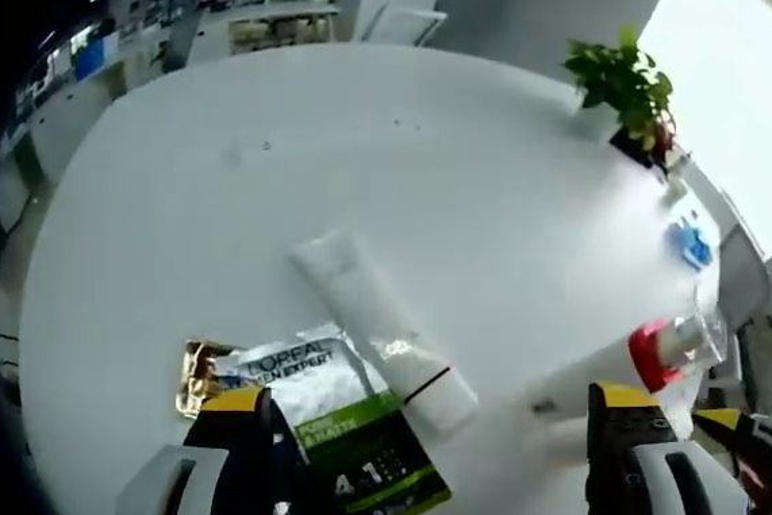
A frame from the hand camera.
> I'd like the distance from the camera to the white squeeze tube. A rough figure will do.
24cm
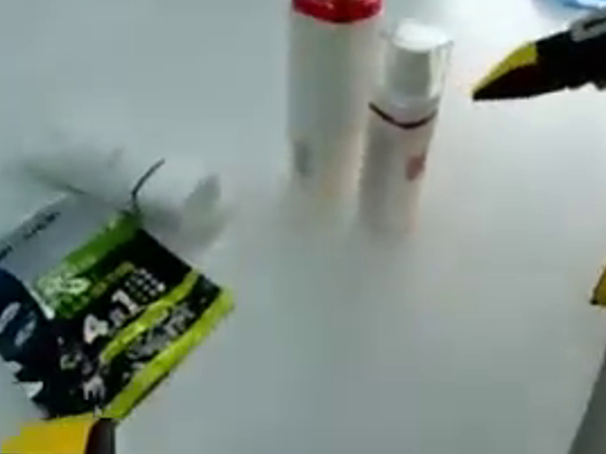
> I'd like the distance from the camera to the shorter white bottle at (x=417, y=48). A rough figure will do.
20cm
